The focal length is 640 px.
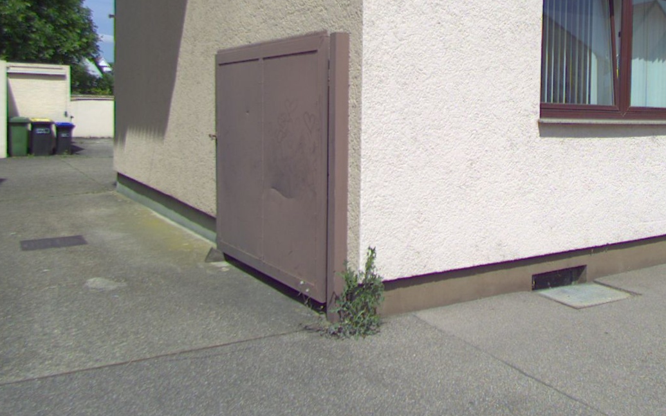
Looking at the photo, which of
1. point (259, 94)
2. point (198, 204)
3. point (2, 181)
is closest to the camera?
point (259, 94)

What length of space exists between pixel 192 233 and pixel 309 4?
11.8 ft

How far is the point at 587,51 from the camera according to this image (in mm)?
5516

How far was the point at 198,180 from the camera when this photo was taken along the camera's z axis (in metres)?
7.37

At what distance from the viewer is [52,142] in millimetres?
20001

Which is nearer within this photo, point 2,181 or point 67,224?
point 67,224

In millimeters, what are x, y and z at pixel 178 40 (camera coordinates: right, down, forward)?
(-1865, -1975, 7860)

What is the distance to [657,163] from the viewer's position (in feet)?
18.8

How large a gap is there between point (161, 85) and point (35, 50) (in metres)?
29.3

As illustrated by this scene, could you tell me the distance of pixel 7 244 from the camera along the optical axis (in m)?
7.26

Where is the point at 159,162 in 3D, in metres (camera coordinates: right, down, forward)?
(-2.31, -0.61, 8.91)

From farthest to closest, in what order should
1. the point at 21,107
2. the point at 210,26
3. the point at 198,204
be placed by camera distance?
the point at 21,107, the point at 198,204, the point at 210,26

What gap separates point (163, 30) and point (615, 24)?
18.7 ft

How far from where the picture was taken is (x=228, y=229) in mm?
6153

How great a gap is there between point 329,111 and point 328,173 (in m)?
0.42

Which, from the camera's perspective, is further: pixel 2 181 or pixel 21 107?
pixel 21 107

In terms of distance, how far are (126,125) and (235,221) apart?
18.1ft

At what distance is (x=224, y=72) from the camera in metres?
6.00

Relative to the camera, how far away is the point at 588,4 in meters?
5.42

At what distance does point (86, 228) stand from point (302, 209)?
427 centimetres

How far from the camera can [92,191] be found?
1154 centimetres

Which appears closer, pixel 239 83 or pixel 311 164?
pixel 311 164

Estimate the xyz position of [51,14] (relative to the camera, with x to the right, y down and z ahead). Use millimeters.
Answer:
(-14723, -9888, 34636)
